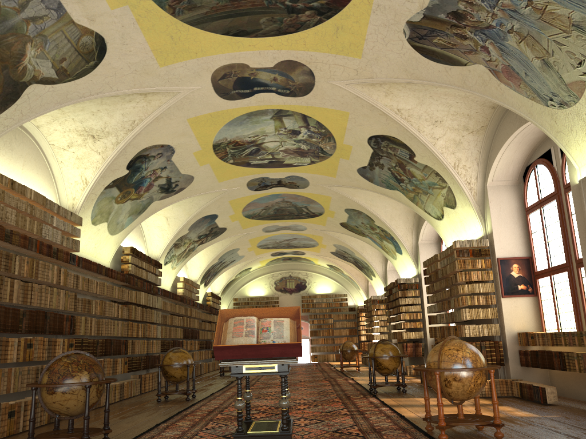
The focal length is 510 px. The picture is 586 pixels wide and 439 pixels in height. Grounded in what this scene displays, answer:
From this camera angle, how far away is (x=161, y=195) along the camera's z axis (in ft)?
55.4

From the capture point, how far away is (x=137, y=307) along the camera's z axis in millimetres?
17423

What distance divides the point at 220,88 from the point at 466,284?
8136mm

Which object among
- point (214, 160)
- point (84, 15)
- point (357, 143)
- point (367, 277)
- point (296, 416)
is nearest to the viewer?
point (84, 15)

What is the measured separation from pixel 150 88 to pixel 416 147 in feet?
22.5

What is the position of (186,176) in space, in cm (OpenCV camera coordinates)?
(-350, -175, 1662)

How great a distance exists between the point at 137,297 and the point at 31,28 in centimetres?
1084

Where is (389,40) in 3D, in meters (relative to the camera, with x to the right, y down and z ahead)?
(1.87, -3.65, 9.76)

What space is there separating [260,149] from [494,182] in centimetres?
706

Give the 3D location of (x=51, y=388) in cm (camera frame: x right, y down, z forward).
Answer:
(-349, 230, 732)

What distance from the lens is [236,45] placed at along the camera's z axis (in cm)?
1049

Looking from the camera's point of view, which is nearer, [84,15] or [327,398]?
[84,15]

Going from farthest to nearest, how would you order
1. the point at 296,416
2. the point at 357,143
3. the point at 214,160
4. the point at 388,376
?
the point at 388,376, the point at 214,160, the point at 357,143, the point at 296,416

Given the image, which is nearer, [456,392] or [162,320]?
[456,392]

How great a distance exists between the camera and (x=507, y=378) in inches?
488

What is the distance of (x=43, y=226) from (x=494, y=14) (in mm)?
9839

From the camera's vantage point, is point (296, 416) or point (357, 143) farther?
point (357, 143)

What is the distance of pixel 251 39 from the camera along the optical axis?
1034 centimetres

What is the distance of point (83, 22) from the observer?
341 inches

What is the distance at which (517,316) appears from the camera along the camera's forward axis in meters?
12.5

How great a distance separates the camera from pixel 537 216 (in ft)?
40.6

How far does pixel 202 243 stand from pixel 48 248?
13206 mm

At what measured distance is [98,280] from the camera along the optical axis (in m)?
15.6
